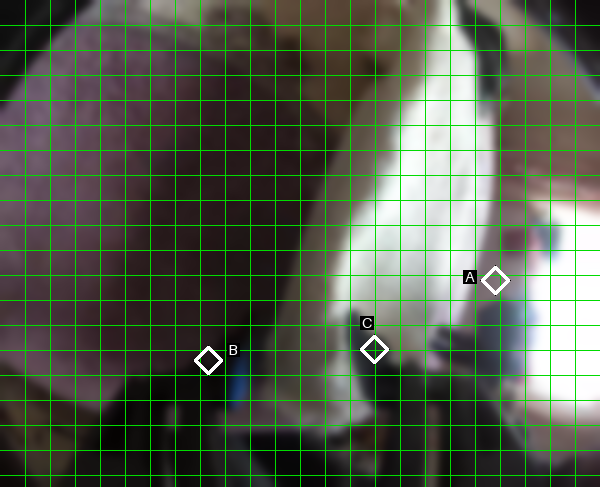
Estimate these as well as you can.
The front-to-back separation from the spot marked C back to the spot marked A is 37.3 inches.
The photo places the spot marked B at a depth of 3.1 inches.
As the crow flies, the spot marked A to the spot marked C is 59.1 inches.
